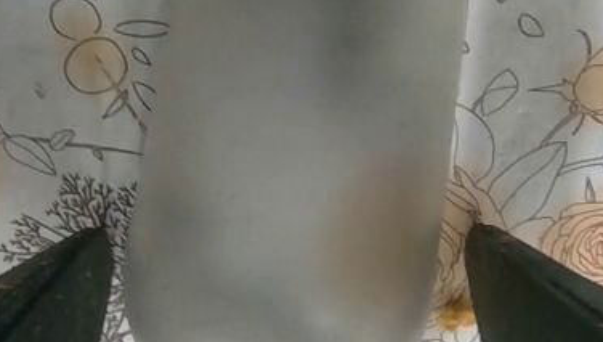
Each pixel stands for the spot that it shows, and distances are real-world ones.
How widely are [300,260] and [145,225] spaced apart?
0.112 feet

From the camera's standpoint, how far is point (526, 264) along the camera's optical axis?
120mm

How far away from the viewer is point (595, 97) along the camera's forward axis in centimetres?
14.3

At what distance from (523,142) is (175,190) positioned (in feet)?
0.24

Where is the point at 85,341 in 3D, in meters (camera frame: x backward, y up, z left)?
(-0.135, -0.033, 0.042)

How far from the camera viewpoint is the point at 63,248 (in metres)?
0.13

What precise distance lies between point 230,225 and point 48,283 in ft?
0.12

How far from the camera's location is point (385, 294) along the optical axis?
0.14m

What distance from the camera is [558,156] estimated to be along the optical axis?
0.15 m

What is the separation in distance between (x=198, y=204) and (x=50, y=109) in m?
0.04

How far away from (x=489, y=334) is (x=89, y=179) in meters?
0.09

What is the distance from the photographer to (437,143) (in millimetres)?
142

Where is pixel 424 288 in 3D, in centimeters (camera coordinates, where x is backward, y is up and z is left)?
(-14.4, -2.4, -2.5)

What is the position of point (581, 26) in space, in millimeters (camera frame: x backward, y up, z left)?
(-138, 29, -56)

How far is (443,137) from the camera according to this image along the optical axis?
0.468 feet

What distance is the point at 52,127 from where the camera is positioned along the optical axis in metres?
0.14

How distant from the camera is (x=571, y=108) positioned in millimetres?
143

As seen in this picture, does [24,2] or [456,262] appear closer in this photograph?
[24,2]
